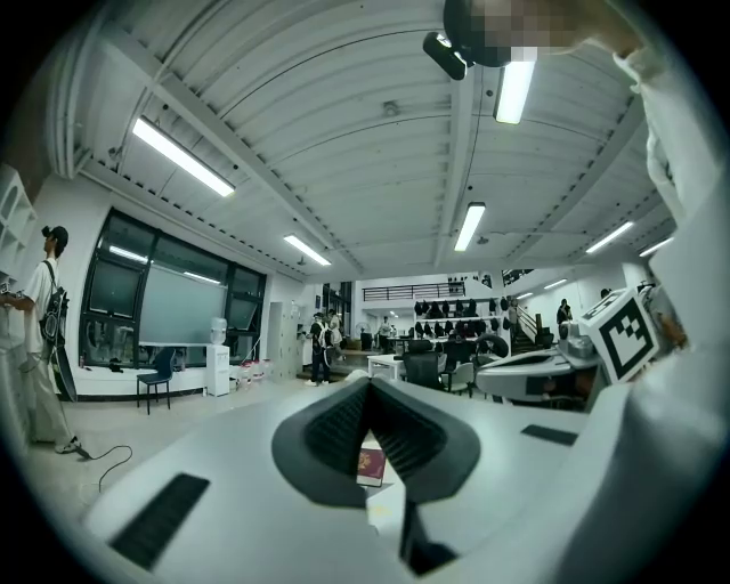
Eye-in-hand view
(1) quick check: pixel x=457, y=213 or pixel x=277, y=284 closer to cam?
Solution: Pixel x=457, y=213.
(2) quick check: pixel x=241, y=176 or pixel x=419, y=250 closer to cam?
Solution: Pixel x=241, y=176.
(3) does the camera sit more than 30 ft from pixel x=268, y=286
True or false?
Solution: False.
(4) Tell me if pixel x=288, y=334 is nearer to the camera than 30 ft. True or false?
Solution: True.
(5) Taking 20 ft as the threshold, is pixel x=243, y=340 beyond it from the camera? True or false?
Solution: False.
